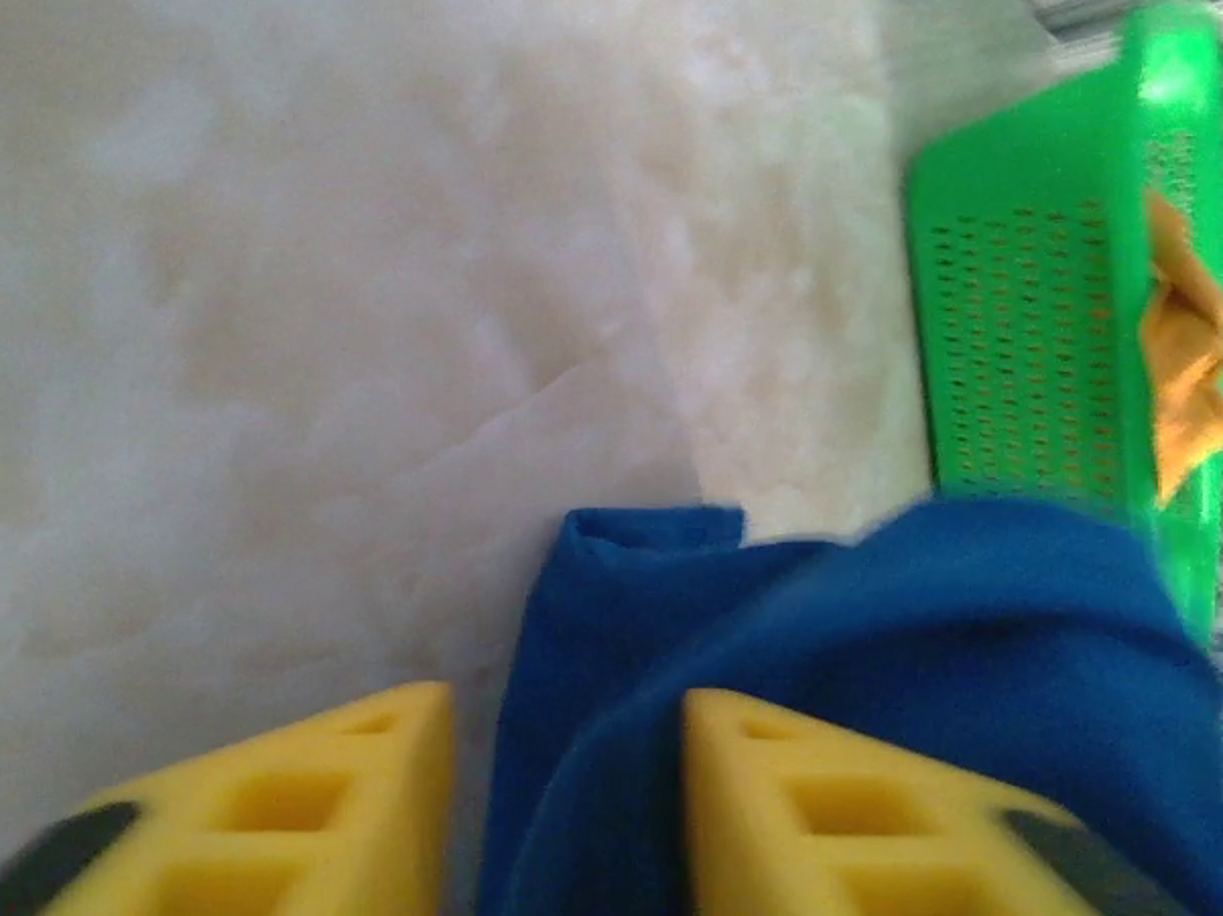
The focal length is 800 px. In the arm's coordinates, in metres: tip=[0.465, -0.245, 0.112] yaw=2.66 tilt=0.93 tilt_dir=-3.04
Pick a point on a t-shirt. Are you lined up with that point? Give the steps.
T-shirt: at (898, 652)
Where the gripper would land if it went straight down: (566, 726)
Error right in the image ≈ 0.021 m
Error up in the image ≈ 0.010 m
Image right, in the arm's axes = (cos(yaw), sin(yaw)) = (cos(2.66), sin(2.66)) = (-0.886, 0.463)
Image up, in the arm's axes = (-sin(yaw), cos(yaw)) = (-0.463, -0.886)
Move = error right × image right + error up × image up = 0.021 × (-0.886, 0.463) + 0.010 × (-0.463, -0.886) = (-0.023, 0.001) m
New position = tip + move = (0.465, -0.245) + (-0.023, 0.001) = (0.442, -0.244) m
Distance to move = √((-0.023)² + 0.001²) = 0.023 m
Lined up (within 0.02 m)? 0.023 ≥ 0.02, so no
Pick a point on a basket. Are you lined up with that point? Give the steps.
Basket: at (1031, 287)
Where the gripper would land if it went straight down: (566, 726)
Error right in the image ≈ 0.310 m
Error up in the image ≈ 0.099 m
Image right, in the arm's axes = (cos(yaw), sin(yaw)) = (cos(2.66), sin(2.66)) = (-0.886, 0.463)
Image up, in the arm's axes = (-sin(yaw), cos(yaw)) = (-0.463, -0.886)
Move = error right × image right + error up × image up = 0.310 × (-0.886, 0.463) + 0.099 × (-0.463, -0.886) = (-0.320, 0.056) m
New position = tip + move = (0.465, -0.245) + (-0.320, 0.056) = (0.145, -0.189) m
Distance to move = √((-0.320)² + 0.056²) = 0.325 m
Lined up (within 0.02 m)? 0.325 ≥ 0.02, so no
